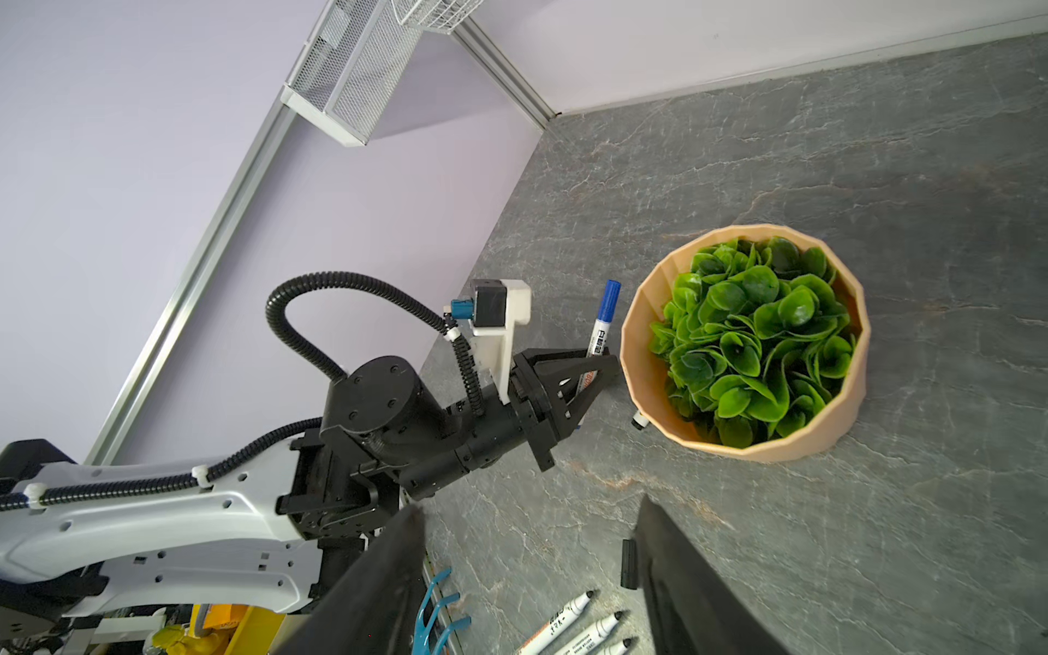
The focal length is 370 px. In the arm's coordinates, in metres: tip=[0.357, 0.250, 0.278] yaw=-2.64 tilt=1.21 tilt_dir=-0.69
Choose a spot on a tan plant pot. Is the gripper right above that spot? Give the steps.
Tan plant pot: pixel (642, 367)
Going straight down, the gripper lands at: (793, 555)
Error right in the picture ≈ -0.037 m
Error up in the picture ≈ 0.111 m
Picture right, in the arm's axes = (cos(yaw), sin(yaw)) = (cos(-2.64), sin(-2.64)) = (-0.877, -0.481)
Picture up, in the arm's axes = (-sin(yaw), cos(yaw)) = (0.481, -0.877)
Move = error right · picture right + error up · picture up = -0.037 · (-0.877, -0.481) + 0.111 · (0.481, -0.877) = (0.086, -0.080) m
Goal = tip + move = (0.357, 0.250) + (0.086, -0.080) = (0.443, 0.170) m
Length of the move = √(0.086² + (-0.080)²) = 0.117 m
Lined up (within 0.02 m)? 0.117 ≥ 0.02, so no
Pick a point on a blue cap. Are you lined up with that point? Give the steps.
Blue cap: pixel (613, 287)
Going straight down, the gripper lands at: (793, 555)
Error right in the picture ≈ -0.051 m
Error up in the picture ≈ 0.189 m
Picture right, in the arm's axes = (cos(yaw), sin(yaw)) = (cos(-2.64), sin(-2.64)) = (-0.877, -0.481)
Picture up, in the arm's axes = (-sin(yaw), cos(yaw)) = (0.481, -0.877)
Move = error right · picture right + error up · picture up = -0.051 · (-0.877, -0.481) + 0.189 · (0.481, -0.877) = (0.136, -0.141) m
Goal = tip + move = (0.357, 0.250) + (0.136, -0.141) = (0.493, 0.109) m
Length of the move = √(0.136² + (-0.141)²) = 0.196 m
Lined up (within 0.02 m)? 0.196 ≥ 0.02, so no
